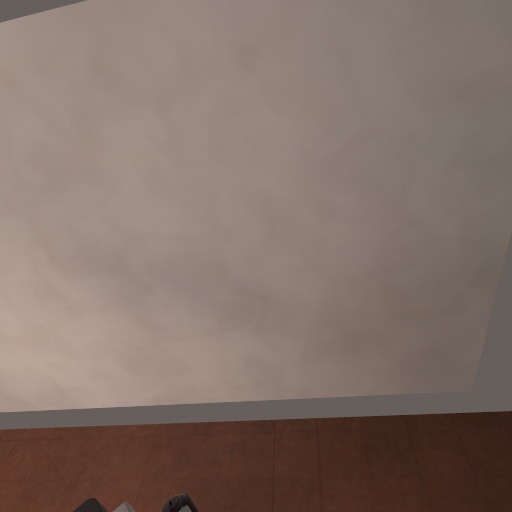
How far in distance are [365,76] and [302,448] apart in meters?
2.24

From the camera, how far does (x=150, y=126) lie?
159.7 cm

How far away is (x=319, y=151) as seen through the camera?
5.269ft

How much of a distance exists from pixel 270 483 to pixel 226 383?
708 mm

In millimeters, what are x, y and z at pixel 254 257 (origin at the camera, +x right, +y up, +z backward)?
(-8, -8, -1969)

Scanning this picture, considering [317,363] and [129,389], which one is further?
[129,389]

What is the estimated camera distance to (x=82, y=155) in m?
1.70

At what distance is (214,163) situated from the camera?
1.68 metres

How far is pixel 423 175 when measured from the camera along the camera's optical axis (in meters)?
1.64

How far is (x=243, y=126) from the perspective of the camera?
156.7 cm

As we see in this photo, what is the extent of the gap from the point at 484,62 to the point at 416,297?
1.20 metres

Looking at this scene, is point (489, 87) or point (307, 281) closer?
point (489, 87)

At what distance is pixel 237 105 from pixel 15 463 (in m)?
3.07

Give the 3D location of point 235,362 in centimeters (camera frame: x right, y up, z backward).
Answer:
(-14.5, -75.4, -250.1)

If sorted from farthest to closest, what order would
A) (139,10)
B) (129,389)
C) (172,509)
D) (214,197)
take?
(129,389), (214,197), (139,10), (172,509)

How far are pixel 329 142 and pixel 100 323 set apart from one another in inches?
72.92

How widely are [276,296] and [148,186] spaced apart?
954 mm

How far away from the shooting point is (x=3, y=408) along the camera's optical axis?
3086 millimetres

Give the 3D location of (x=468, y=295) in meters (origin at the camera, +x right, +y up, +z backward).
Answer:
(1.210, -0.225, -2.012)

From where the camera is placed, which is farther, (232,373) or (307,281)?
(232,373)

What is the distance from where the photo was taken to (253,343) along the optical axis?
2374mm

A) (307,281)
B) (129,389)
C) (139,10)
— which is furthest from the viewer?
(129,389)

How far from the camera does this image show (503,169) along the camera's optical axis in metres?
1.59
